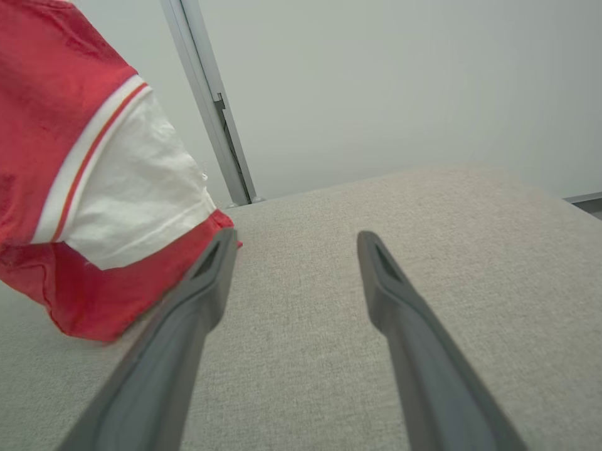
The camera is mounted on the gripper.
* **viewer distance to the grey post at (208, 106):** 0.661 meters
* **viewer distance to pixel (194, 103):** 0.652 meters
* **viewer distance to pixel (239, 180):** 0.758 meters
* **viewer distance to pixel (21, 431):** 0.210 meters
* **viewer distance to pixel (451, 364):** 0.063 meters
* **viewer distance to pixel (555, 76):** 0.641 meters
